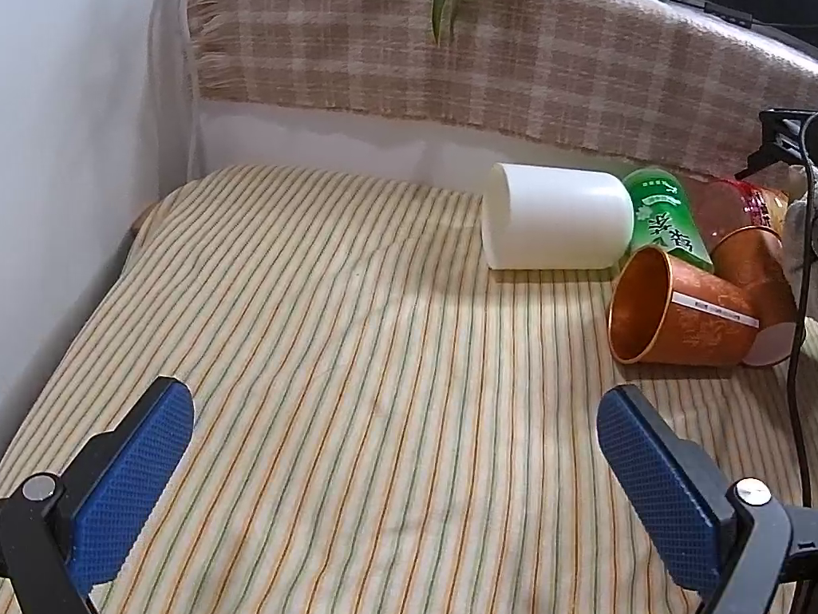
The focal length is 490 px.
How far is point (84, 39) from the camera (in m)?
0.281
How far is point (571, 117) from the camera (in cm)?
36.9
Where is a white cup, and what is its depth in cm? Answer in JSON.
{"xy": [550, 219], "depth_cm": 30.4}
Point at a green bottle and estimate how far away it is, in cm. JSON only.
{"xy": [661, 207], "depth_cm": 32.2}
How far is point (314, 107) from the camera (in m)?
0.410
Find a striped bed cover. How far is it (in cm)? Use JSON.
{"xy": [395, 510], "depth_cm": 19.7}
